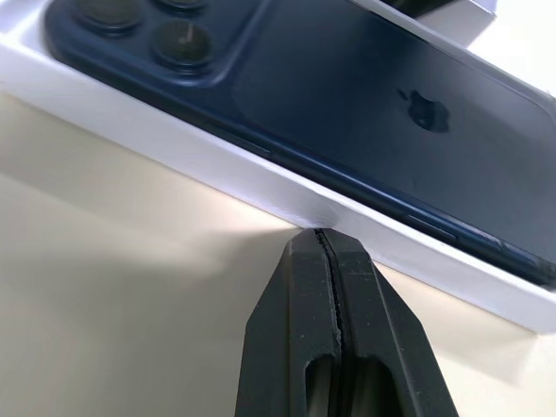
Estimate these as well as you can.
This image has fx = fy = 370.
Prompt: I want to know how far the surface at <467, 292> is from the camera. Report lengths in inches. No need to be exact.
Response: I'd say 4 in.

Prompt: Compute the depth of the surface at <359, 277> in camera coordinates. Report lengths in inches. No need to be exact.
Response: Approximately 3 in.

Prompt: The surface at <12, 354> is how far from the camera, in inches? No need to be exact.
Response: I'd estimate 3 in.

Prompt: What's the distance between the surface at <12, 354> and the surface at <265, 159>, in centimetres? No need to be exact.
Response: I'd say 7 cm.

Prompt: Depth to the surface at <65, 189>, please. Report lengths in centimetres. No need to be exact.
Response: Maybe 9 cm.

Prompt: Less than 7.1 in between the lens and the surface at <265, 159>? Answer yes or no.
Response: yes

